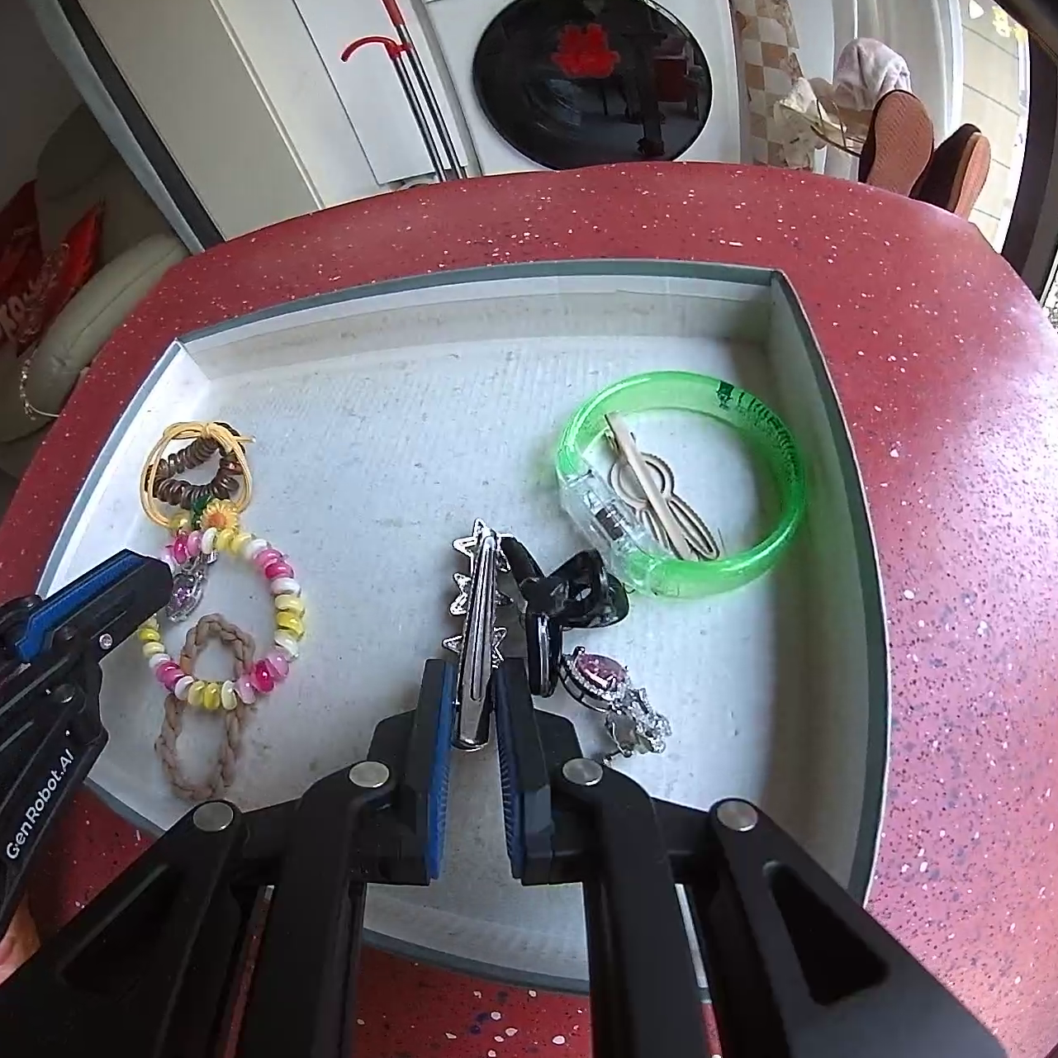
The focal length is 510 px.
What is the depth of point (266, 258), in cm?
33.4
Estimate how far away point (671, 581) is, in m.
0.122
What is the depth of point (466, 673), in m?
0.130
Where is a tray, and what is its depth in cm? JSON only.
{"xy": [406, 410], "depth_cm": 19.1}
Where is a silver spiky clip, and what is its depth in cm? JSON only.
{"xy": [480, 597], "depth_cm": 13.7}
